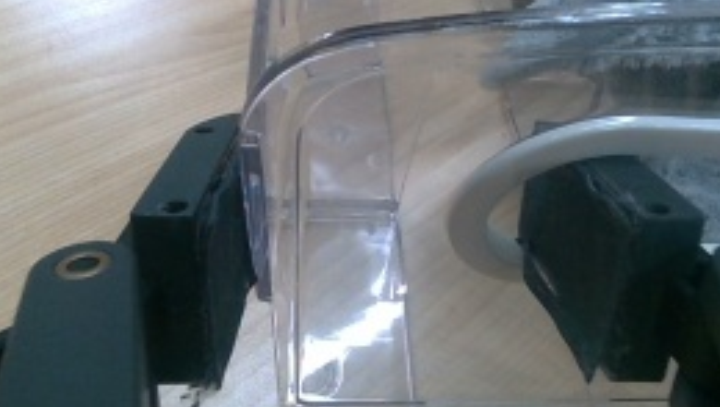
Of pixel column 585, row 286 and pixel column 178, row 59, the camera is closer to pixel column 585, row 286.
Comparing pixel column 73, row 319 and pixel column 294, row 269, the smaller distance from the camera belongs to pixel column 73, row 319.
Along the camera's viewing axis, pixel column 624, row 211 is 3.1 inches out.
